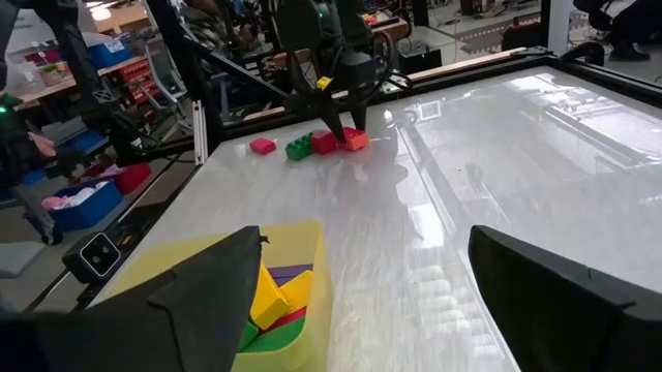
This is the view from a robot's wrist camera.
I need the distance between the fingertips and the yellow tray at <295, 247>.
20.5 centimetres
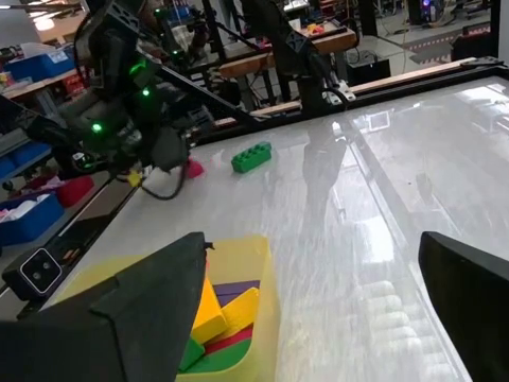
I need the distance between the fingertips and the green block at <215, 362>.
16.6 centimetres
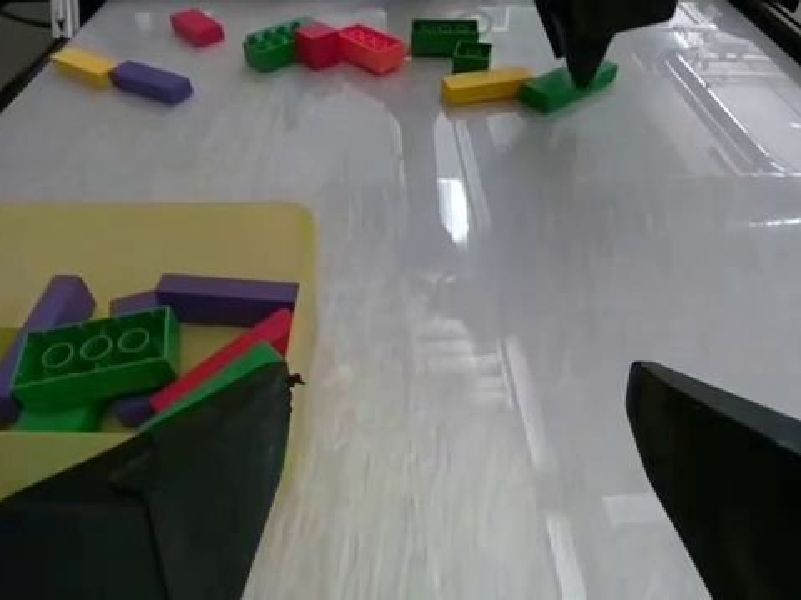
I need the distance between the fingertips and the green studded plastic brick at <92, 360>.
19.9 centimetres
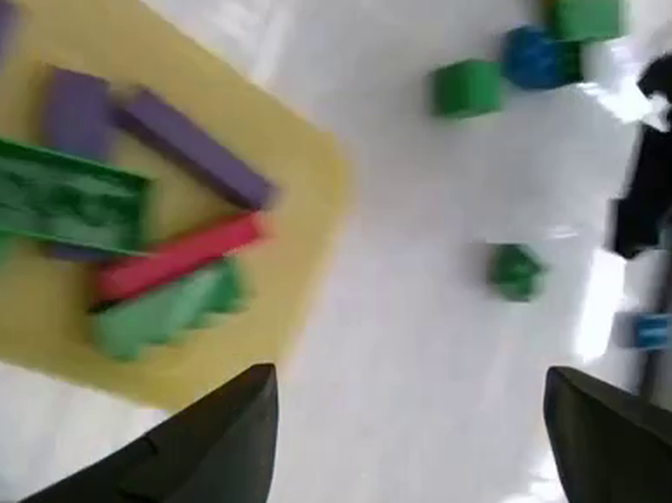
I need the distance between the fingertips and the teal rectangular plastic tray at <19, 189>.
17.7 centimetres
